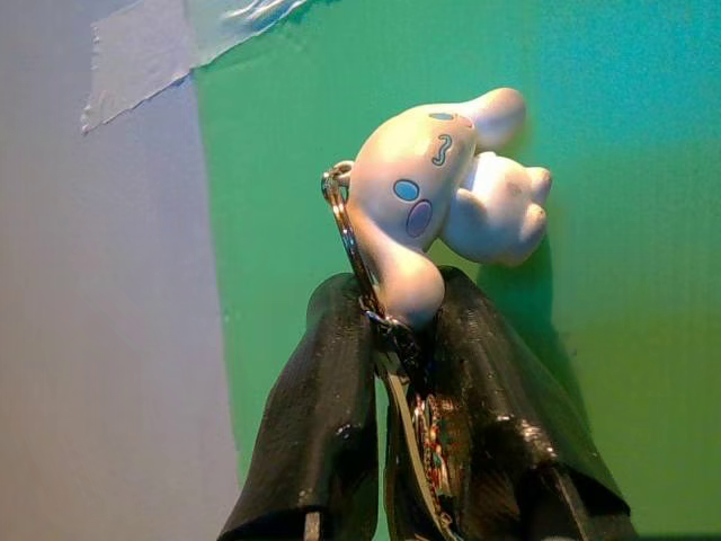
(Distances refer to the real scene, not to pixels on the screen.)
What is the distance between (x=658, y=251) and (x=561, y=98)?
41mm

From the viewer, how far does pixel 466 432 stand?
0.06 m

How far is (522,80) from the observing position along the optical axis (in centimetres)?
11.0

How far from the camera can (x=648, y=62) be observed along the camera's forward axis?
0.10 metres

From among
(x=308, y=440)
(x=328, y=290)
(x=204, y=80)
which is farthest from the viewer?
(x=204, y=80)

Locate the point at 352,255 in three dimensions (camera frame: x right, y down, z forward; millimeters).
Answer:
(-2, -2, 85)

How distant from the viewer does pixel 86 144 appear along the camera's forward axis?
208 millimetres

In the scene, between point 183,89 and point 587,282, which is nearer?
point 587,282

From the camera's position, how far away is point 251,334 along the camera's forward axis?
17.2cm

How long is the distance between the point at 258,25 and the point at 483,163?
0.10 meters

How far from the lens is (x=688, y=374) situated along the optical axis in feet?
0.33

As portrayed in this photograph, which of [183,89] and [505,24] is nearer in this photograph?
[505,24]

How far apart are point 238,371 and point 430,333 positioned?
0.384 feet

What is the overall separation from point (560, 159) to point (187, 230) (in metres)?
0.14

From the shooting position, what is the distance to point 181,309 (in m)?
0.19

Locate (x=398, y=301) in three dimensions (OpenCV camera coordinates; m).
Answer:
(0.006, 0.006, 0.079)

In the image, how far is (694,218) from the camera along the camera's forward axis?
0.10m
